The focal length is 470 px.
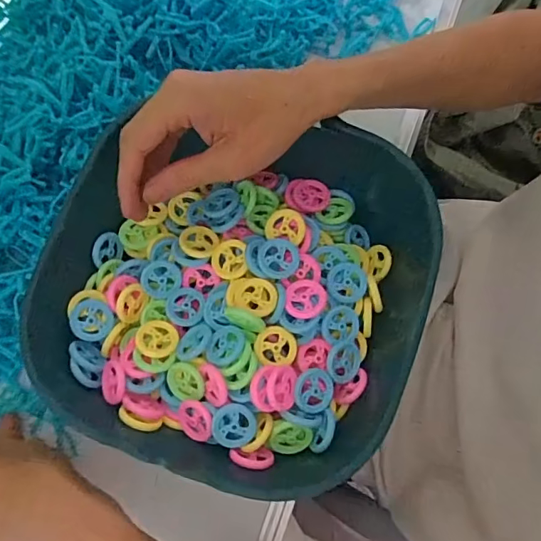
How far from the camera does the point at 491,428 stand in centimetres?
36.2

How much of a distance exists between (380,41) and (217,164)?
26.6 cm

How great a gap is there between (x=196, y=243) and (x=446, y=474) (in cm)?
27.3

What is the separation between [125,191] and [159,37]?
0.664 ft

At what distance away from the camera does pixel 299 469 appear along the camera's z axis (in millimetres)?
304

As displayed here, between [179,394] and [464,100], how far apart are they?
303 millimetres

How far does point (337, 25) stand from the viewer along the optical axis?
43.9 cm

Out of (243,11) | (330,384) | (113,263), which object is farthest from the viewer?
(243,11)

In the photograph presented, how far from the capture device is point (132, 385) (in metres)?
0.321

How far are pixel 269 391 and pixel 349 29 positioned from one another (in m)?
0.344

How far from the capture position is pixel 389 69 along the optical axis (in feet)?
0.970

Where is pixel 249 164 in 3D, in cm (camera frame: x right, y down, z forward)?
(-1.3, -6.4, 28.2)

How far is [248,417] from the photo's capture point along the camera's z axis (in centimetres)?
30.9

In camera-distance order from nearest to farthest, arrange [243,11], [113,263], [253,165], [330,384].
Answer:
[253,165], [330,384], [113,263], [243,11]

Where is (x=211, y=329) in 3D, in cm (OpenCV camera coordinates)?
(-4.2, 4.2, 33.1)

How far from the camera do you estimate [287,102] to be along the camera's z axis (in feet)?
0.893

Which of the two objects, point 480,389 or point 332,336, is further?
point 480,389

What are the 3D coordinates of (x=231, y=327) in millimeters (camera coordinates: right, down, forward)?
(-27, 40, 327)

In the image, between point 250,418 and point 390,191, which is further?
point 390,191

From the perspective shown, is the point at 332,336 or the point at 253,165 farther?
the point at 332,336

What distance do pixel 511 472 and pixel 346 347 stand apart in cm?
14.6

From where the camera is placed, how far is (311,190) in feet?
1.237

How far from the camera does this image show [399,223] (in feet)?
1.268
